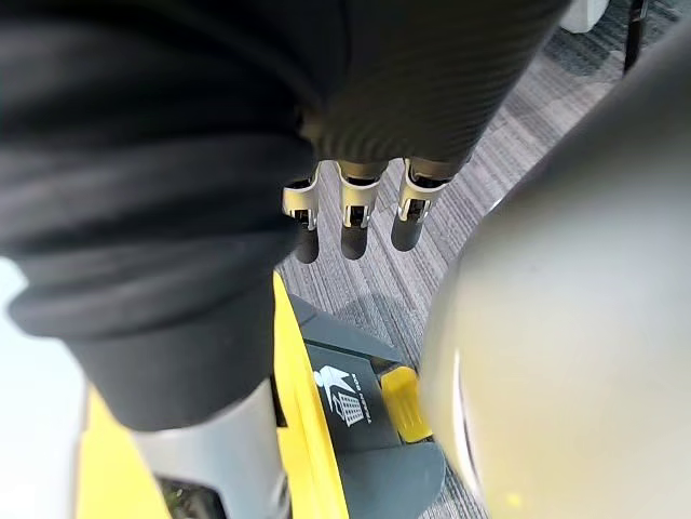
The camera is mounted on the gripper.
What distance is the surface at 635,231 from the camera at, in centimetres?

The depth is 8.2 centimetres.

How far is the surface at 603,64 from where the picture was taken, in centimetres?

Approximately 56.2 centimetres.

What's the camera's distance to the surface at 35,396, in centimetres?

41.3 centimetres, roughly.

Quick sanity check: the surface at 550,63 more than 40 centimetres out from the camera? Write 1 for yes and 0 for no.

1

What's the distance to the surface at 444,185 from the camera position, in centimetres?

12.6 centimetres, roughly.

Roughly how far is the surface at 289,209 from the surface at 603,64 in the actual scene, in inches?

It's about 28.9 inches.

